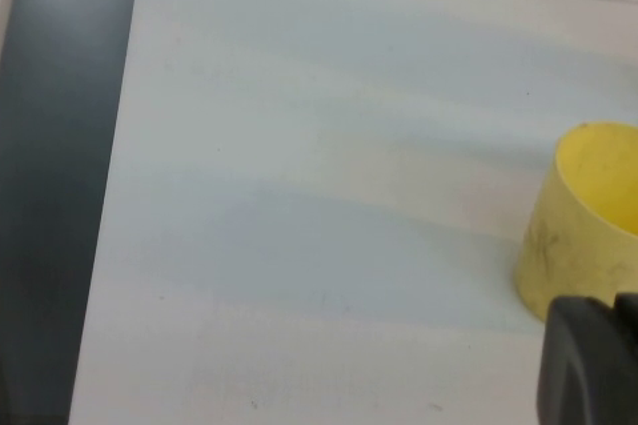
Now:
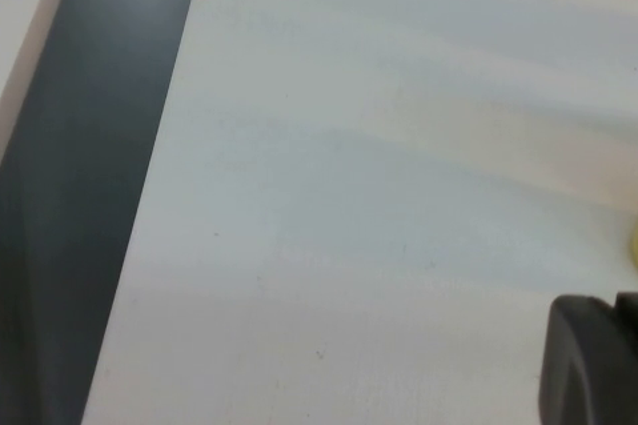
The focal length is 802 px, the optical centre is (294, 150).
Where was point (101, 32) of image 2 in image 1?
[42, 58]
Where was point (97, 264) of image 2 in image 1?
[52, 261]
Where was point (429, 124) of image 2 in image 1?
[346, 167]
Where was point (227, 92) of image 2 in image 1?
[164, 149]
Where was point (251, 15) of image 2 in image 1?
[183, 64]
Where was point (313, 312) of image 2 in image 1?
[248, 363]
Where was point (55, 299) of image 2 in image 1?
[13, 293]
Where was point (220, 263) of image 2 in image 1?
[166, 323]
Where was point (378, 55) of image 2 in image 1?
[300, 98]
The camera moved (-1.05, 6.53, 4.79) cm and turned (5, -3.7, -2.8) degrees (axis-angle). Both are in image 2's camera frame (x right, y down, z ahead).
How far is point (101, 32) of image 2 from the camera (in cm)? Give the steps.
Match in image 1: (42, 58)
Lens distortion: small
Corrected for the turn = (42, 58) rotated by (-5, 3.7, 2.8) degrees = (102, 119)
Parallax in y = 119 − 32 = 87 px
Pixels from centre = 119 − 150 = -31 px
Depth = (focal length × move down − pixels from centre × move ahead) / parallax = (802 × 6.53 − (-31) × 4.79) / 87 = (5237.06 − (-148.49)) / 87 = 5385.55 / 87 = 61.9 cm
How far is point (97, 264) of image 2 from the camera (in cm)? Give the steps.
Match in image 1: (52, 261)
Lens distortion: small
Corrected for the turn = (52, 261) rotated by (-5, 3.7, 2.8) degrees = (97, 320)
Parallax in y = 320 − 264 = 56 px
Pixels from centre = 320 − 150 = 170 px
Depth = (focal length × move down − pixels from centre × move ahead) / parallax = (802 × 6.53 − 170 × 4.79) / 56 = (5237.06 − 814.3) / 56 = 4422.76 / 56 = 79.0 cm
